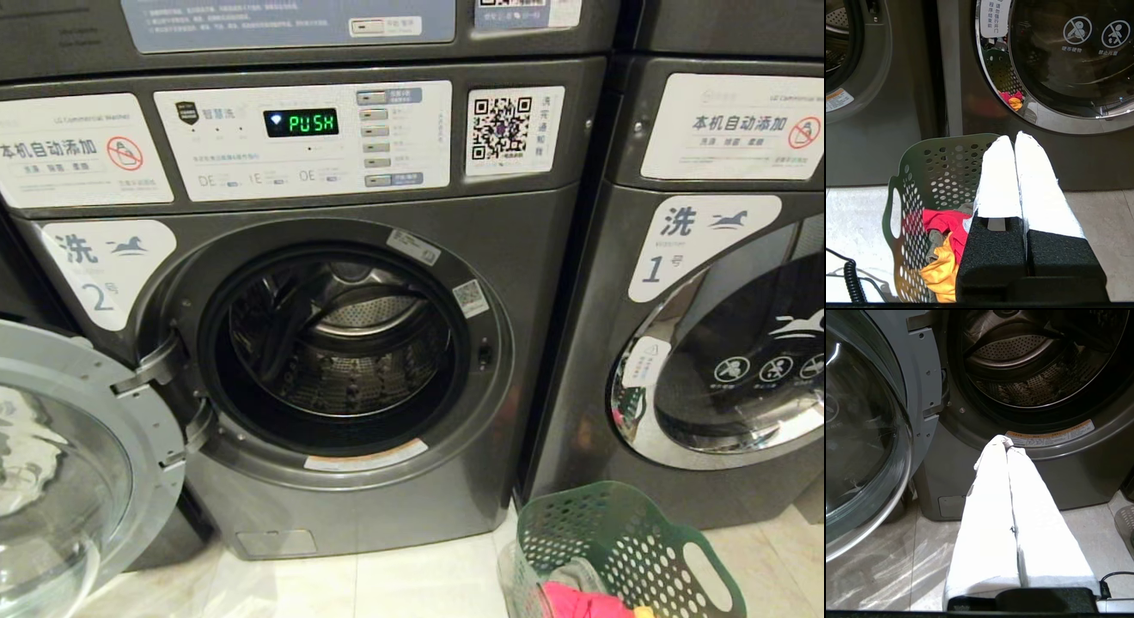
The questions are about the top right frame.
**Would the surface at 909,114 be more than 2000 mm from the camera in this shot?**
no

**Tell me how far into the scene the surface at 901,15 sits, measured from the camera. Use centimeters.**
Looks like 53.7 cm.

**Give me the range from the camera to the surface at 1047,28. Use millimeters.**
Estimated at 519 mm.

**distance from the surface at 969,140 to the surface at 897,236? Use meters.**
Just about 0.287 m.

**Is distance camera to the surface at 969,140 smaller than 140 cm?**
yes

